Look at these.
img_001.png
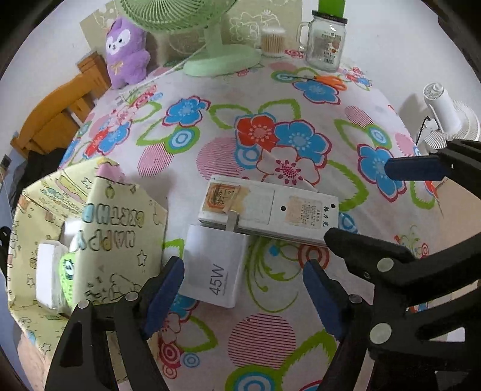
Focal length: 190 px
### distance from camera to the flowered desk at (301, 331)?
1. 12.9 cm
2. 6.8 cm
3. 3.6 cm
1

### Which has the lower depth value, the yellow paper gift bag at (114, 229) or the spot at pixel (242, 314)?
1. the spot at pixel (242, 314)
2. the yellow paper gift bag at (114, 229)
2

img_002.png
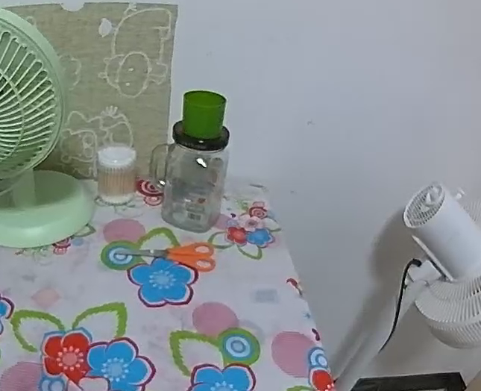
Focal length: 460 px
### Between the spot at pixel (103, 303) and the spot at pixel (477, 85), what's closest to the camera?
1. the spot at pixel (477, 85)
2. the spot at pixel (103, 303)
2

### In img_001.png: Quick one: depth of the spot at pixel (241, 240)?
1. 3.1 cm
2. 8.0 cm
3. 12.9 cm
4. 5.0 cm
3

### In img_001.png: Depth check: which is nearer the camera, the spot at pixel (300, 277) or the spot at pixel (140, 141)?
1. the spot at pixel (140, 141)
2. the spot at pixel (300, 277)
2

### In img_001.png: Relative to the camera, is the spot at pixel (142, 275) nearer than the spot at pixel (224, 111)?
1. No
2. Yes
2

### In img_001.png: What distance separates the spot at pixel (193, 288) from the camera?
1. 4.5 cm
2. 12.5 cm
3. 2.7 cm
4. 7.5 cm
2

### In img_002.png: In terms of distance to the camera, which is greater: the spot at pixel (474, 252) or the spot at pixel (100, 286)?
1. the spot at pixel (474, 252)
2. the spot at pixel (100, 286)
1

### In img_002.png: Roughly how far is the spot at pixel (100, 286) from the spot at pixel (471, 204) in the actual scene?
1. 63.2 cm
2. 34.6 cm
1

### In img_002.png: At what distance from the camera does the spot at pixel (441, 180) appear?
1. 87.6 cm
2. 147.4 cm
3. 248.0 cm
1

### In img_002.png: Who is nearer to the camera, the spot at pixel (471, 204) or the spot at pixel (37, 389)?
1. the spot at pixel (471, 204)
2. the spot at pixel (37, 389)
2

